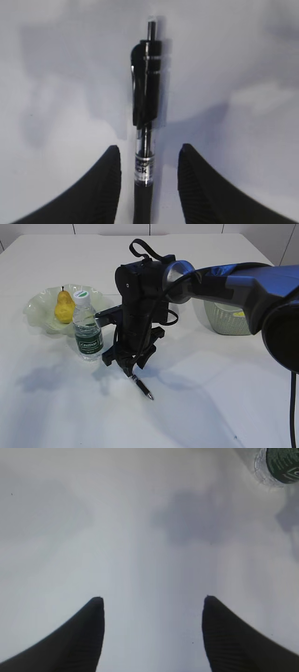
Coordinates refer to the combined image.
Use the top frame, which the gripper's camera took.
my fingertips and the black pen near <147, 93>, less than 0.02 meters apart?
No
